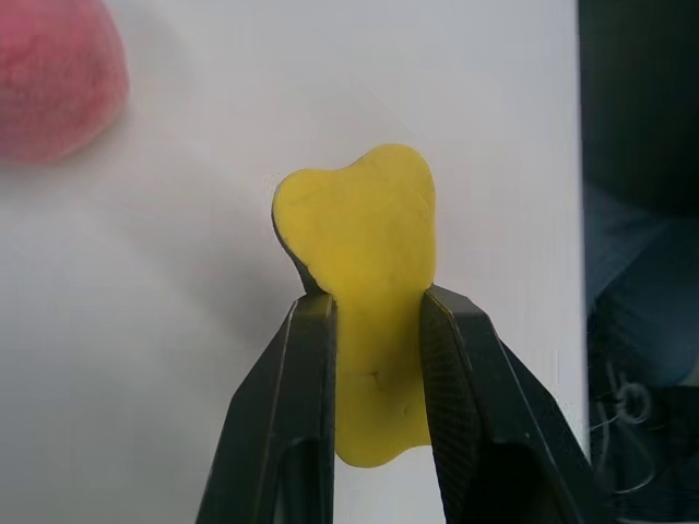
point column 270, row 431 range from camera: 2.3 inches.
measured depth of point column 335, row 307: 3.5 inches.
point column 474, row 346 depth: 2.7 inches.
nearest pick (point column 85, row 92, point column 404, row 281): Point column 404, row 281.
